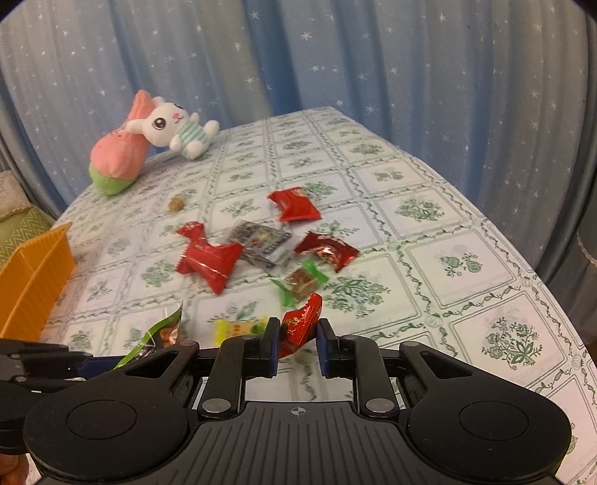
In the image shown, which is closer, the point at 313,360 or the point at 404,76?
the point at 313,360

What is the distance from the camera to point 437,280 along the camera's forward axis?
8.51 inches

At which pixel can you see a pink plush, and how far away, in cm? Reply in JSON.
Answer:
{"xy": [119, 157], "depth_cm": 44.9}

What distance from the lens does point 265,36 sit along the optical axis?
59.9 centimetres

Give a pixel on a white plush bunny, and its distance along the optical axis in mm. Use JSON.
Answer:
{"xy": [172, 129], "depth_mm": 504}

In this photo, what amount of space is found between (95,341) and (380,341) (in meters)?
0.29

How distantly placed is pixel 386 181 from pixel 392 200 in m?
0.05

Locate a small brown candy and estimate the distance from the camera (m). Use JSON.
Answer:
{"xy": [175, 205], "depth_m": 0.388}

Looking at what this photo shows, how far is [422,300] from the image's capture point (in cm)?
20.6

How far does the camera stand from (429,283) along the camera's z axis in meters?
0.22

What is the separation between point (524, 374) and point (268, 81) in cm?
82.6

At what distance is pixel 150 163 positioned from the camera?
0.65 metres

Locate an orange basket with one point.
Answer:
(34, 276)

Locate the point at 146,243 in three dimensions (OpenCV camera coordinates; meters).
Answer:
(-0.212, -0.021, 0.353)

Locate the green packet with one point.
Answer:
[161,334]

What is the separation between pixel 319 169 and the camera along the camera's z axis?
1.298 ft

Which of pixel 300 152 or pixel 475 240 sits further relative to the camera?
pixel 300 152

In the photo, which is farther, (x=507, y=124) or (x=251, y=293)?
(x=507, y=124)

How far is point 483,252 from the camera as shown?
224 mm

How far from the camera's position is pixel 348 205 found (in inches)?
12.64

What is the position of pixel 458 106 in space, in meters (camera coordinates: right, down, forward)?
(0.465, -0.440, 0.622)

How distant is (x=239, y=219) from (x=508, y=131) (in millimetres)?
987
